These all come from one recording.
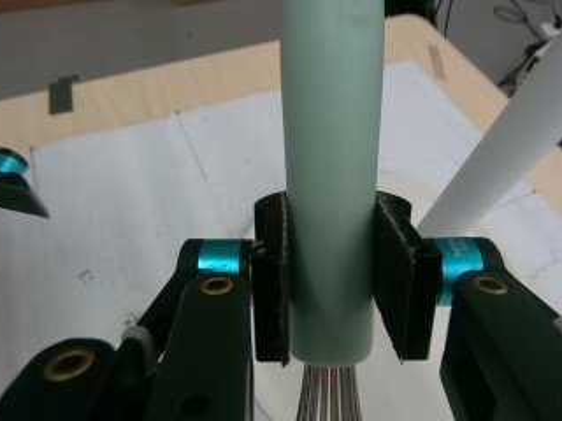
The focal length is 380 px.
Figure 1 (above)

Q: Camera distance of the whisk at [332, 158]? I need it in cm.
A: About 8.6 centimeters
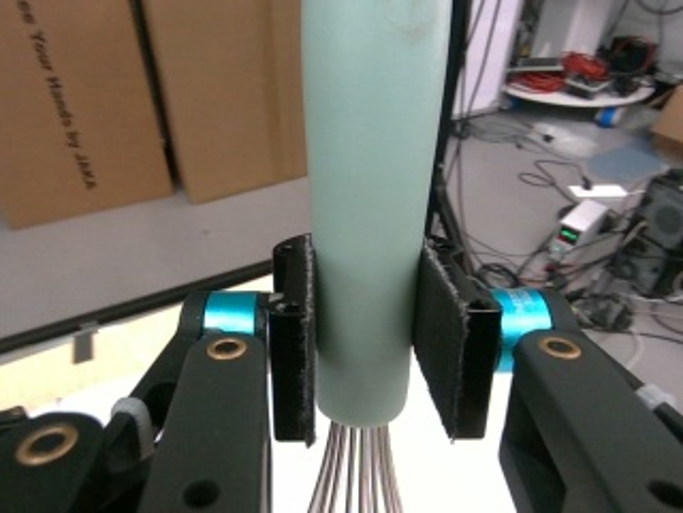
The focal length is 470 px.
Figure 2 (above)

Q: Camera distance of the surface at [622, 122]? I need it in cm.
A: About 264.5 centimeters
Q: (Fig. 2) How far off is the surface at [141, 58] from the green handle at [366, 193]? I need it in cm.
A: About 183.4 centimeters
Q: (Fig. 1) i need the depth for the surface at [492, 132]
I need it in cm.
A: About 12.7 centimeters
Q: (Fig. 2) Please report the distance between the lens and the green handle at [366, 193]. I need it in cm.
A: About 8.6 centimeters
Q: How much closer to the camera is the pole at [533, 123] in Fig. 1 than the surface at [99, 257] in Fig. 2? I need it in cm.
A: 157.2 centimeters
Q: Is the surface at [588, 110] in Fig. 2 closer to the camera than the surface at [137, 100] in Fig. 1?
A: No
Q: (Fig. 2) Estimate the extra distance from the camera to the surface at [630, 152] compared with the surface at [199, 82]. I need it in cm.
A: About 68.7 centimeters
